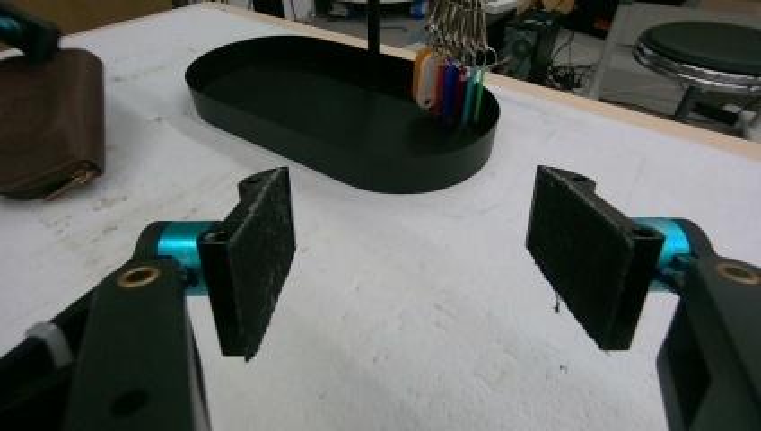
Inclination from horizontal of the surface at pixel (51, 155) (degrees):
32
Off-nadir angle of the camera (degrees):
48
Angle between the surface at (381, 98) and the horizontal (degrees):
3
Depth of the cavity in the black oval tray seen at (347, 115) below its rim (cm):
3
